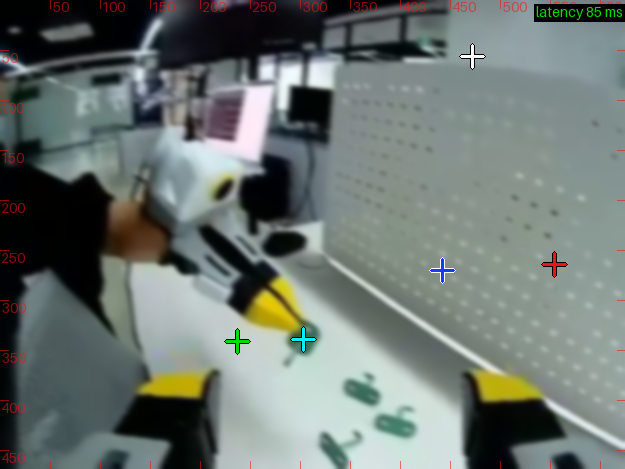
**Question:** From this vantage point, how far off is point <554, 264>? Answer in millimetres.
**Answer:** Approximately 261mm

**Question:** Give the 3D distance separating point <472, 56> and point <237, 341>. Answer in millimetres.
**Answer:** Approximately 2897mm

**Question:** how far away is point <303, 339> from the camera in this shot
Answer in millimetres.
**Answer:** Approximately 264mm

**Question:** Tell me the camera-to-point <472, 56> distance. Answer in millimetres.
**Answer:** Approximately 2185mm

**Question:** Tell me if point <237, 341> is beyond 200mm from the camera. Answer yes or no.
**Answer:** Yes

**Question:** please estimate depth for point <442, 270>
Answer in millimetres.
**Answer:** Approximately 395mm

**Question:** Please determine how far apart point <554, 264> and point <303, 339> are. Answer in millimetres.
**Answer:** Approximately 273mm

